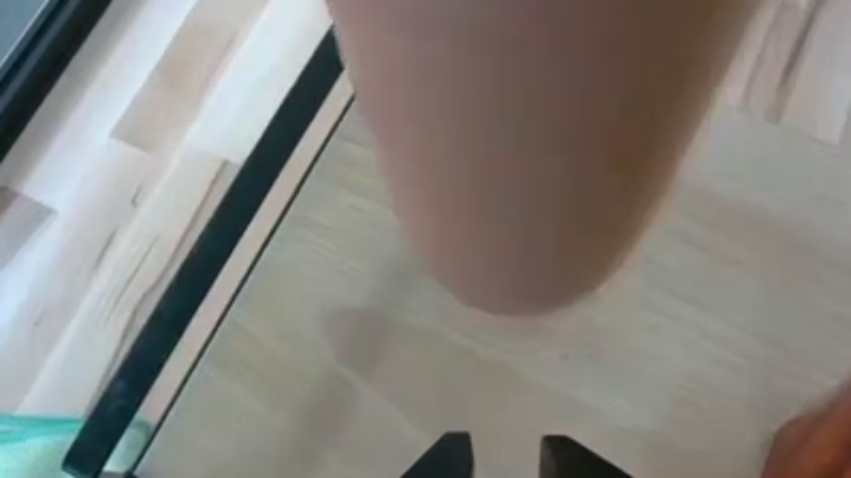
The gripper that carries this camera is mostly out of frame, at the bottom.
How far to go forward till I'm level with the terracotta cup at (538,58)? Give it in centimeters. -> I'd say 2 cm.
